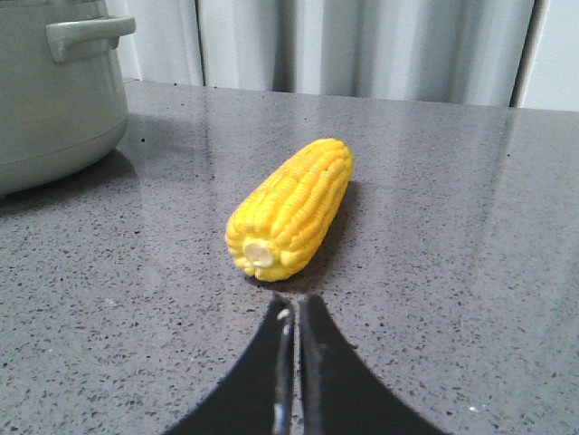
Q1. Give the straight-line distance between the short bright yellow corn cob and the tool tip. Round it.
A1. 12 centimetres

